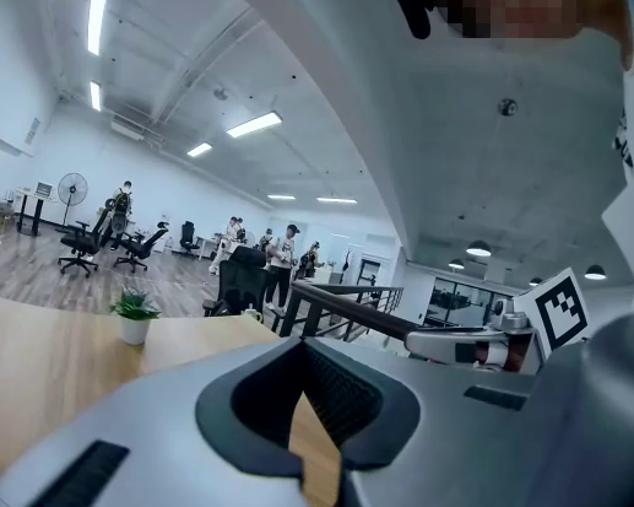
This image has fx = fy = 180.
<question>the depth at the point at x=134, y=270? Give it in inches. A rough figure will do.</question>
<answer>About 96 inches.</answer>
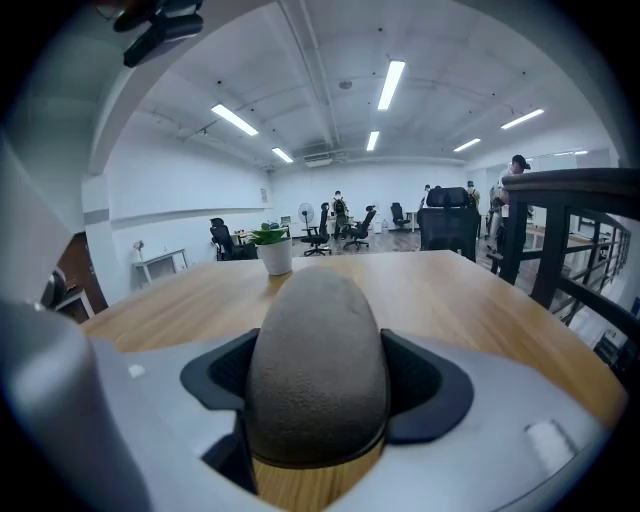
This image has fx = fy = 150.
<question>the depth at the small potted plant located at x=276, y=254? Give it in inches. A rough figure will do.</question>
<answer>About 16 inches.</answer>
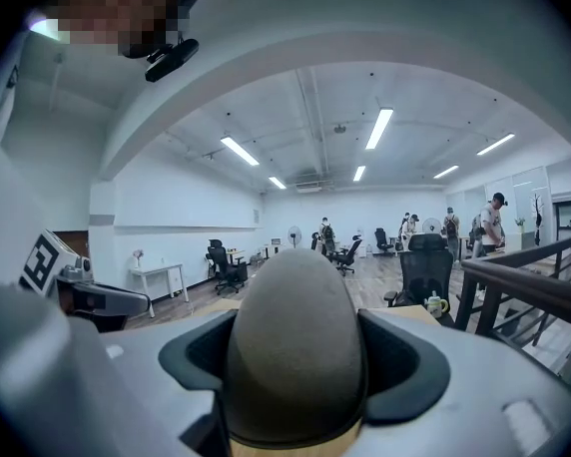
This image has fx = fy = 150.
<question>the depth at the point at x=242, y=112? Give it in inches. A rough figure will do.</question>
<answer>About 93 inches.</answer>
